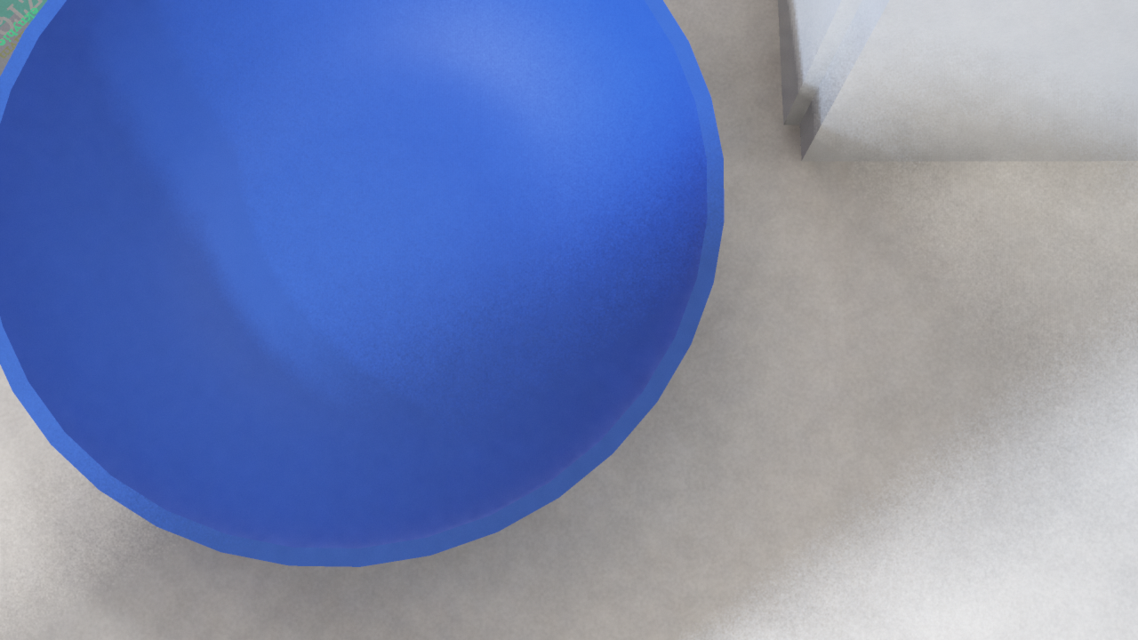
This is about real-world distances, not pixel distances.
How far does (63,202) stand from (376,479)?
80 millimetres

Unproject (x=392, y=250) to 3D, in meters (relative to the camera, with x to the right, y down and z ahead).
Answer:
(-0.036, -0.014, 0.246)

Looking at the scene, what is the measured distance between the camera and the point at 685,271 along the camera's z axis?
8.57 inches

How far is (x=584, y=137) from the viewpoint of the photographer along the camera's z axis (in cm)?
24.4

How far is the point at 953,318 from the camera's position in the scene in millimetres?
248

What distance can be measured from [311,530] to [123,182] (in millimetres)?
82

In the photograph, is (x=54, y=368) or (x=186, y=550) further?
(x=186, y=550)

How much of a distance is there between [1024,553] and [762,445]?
5.5 cm

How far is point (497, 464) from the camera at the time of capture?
22.3 cm

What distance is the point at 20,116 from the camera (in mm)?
219

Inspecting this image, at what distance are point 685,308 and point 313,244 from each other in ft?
0.273

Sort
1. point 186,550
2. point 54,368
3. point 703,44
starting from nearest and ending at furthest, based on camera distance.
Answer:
point 54,368 < point 186,550 < point 703,44

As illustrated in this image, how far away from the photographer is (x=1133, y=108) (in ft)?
0.747

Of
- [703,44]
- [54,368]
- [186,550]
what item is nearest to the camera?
[54,368]

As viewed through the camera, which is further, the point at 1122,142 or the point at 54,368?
the point at 1122,142

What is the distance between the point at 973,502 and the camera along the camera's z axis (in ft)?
0.784

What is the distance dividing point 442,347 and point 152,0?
88 millimetres

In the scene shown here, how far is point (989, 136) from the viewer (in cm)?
24.2

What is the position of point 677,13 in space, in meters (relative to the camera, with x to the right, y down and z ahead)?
(0.024, -0.067, 0.263)

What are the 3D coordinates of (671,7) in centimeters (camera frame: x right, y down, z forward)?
(2.3, -6.8, 26.3)

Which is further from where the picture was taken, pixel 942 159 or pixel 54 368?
pixel 942 159

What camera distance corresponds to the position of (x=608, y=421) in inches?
8.31
